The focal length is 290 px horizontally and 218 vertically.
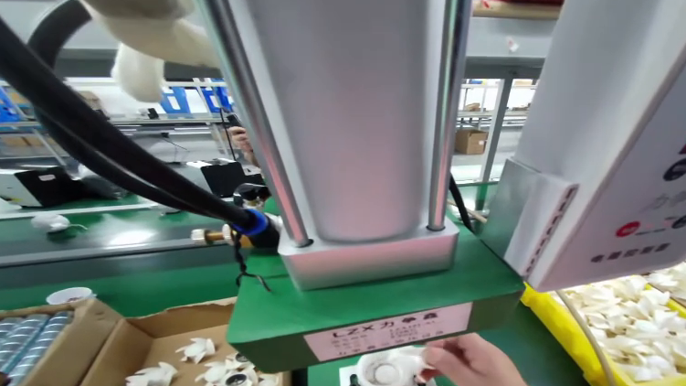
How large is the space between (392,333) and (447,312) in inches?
1.05

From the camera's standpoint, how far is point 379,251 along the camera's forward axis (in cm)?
11.6

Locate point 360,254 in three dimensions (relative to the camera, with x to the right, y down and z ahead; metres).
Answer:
(0.007, 0.034, 0.117)

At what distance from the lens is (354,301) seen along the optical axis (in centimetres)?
11.1

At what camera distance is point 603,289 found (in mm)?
331

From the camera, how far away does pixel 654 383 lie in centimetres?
20.1

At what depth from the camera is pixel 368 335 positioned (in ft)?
0.35

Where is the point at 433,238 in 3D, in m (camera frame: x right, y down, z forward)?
(0.039, 0.025, 0.117)

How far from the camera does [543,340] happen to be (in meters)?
0.33

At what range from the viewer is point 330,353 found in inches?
4.30

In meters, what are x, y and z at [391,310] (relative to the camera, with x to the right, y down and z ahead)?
(0.018, 0.061, 0.103)

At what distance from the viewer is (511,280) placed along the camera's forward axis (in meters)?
0.11

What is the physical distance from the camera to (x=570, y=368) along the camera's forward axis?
281mm
